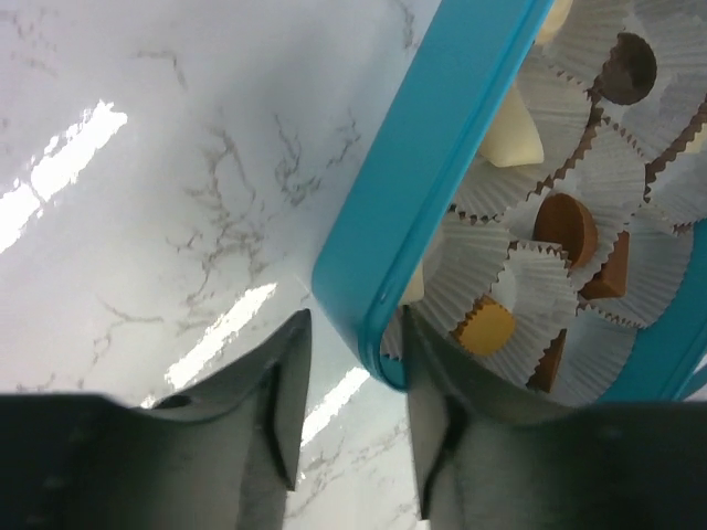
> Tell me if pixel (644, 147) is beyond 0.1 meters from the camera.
yes
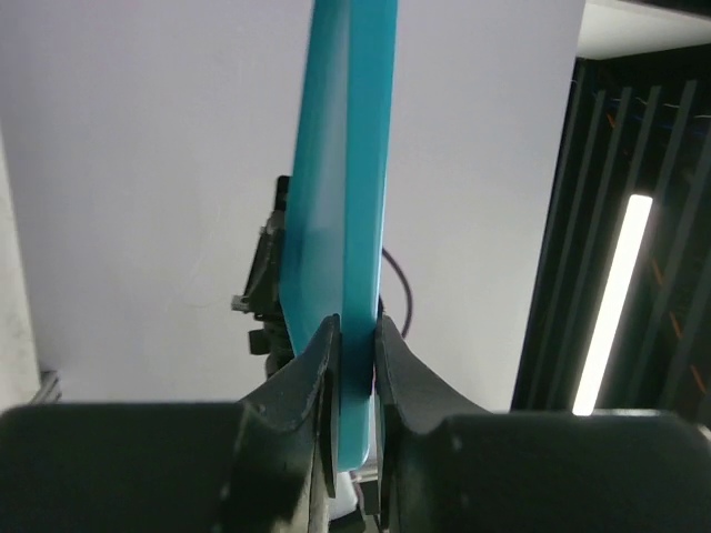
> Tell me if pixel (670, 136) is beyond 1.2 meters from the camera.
yes
